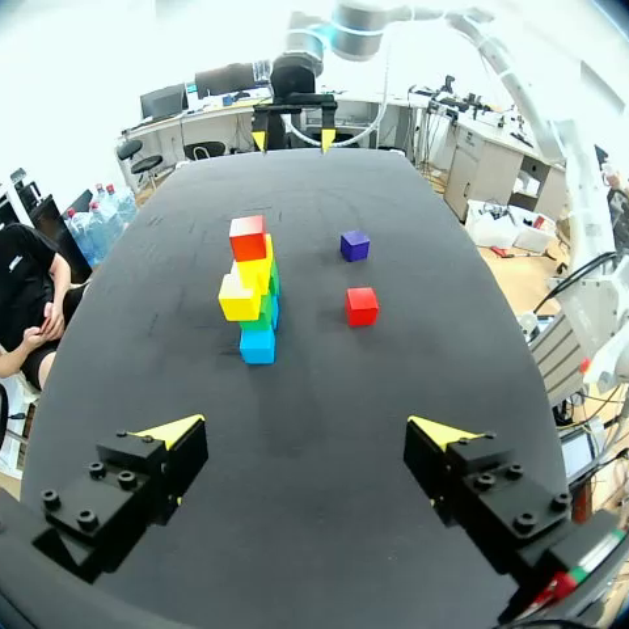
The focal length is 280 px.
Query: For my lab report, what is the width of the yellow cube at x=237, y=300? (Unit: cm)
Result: 3.5cm
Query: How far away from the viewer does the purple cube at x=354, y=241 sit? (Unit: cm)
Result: 36.0cm
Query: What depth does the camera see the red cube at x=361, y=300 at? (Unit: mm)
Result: 296mm
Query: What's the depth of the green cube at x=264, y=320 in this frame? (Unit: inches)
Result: 10.4in
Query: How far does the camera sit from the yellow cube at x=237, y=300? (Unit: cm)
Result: 22.8cm
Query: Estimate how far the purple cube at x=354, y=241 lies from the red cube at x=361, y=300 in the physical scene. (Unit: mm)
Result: 107mm
